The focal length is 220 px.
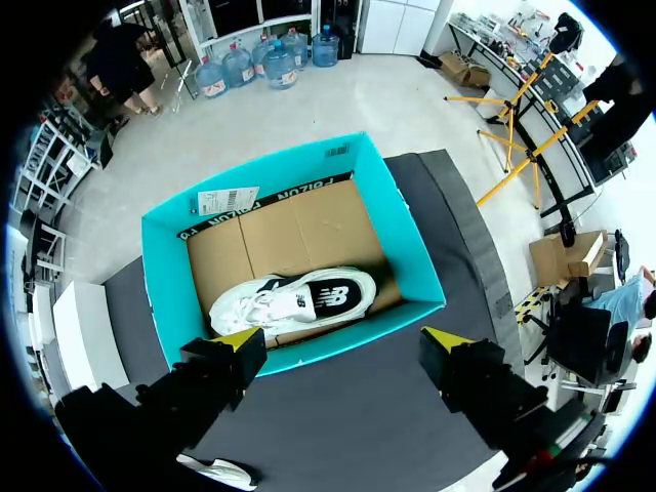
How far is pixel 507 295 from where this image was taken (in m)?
0.43

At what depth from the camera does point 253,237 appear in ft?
1.32

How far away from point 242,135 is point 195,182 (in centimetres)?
50.3

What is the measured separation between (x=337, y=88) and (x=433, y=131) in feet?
3.02

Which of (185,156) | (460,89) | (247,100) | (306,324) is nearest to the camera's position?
(306,324)

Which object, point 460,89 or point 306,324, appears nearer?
point 306,324

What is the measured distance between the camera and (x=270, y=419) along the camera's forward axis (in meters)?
0.33

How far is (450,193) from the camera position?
47.0 centimetres

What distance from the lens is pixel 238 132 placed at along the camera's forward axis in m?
1.35

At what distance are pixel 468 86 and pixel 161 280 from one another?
3.23 meters

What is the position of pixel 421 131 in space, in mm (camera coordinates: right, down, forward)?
(634, -978, 1469)

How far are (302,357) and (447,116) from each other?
217.3cm

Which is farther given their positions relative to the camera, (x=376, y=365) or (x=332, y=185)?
(x=332, y=185)

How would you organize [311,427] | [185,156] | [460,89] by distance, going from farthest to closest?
[460,89]
[185,156]
[311,427]

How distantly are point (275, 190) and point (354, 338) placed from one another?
28.7cm

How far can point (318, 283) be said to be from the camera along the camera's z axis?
1.139 ft

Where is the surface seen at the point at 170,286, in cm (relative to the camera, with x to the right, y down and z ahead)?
(-30.0, 5.9, 28.2)

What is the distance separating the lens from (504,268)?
128.3 centimetres

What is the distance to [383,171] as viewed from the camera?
0.29 meters

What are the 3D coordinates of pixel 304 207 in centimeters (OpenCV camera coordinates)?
(-7.7, -9.0, 42.3)

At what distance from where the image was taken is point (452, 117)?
5.107ft

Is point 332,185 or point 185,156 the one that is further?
point 185,156

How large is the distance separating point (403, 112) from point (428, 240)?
161.6 cm
